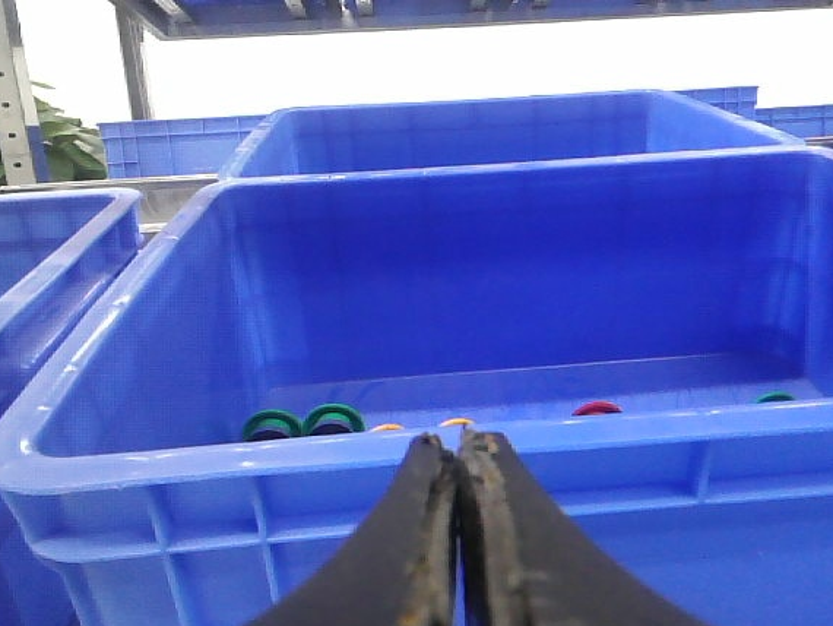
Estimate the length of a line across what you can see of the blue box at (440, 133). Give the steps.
Physical span ≈ 42.8 cm
Edges: (243, 144), (742, 118)
Apparent span = √((742 − 243)² + (144 − 118)²) = 500 px
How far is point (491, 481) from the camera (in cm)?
9.6
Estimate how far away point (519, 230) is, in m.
0.50
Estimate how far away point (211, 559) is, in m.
0.22
